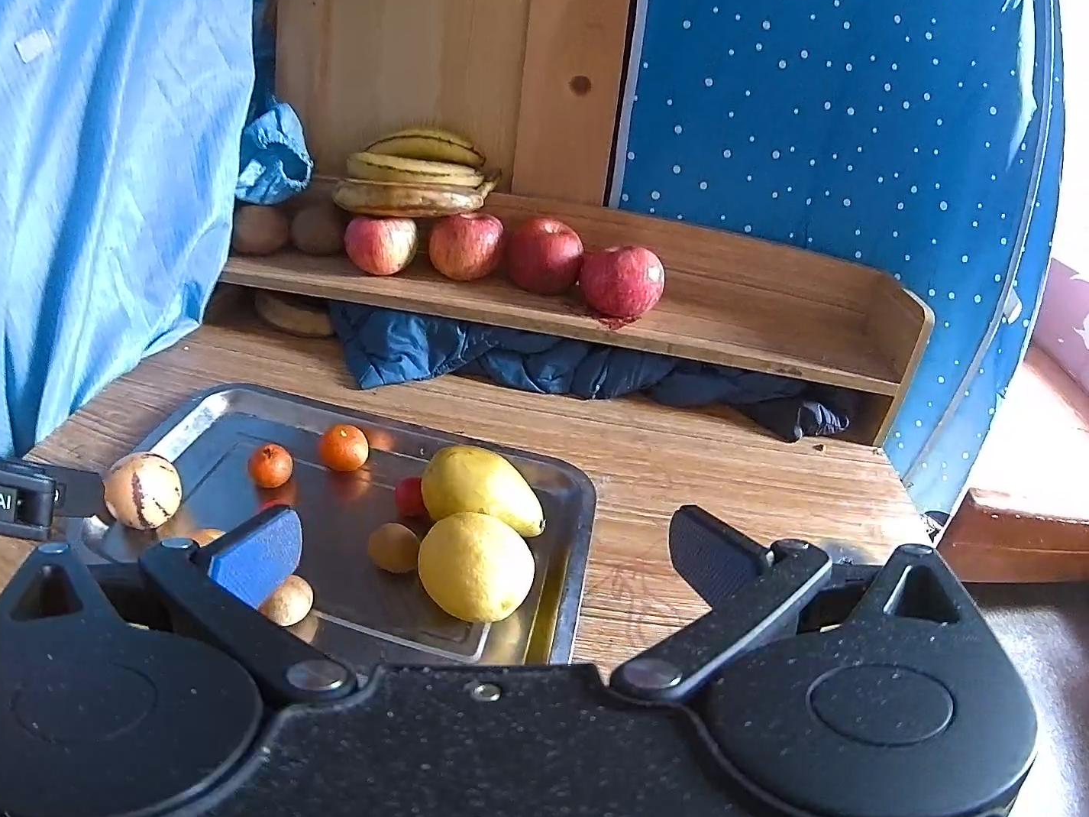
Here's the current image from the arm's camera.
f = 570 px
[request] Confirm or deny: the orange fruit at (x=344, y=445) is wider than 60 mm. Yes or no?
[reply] No.
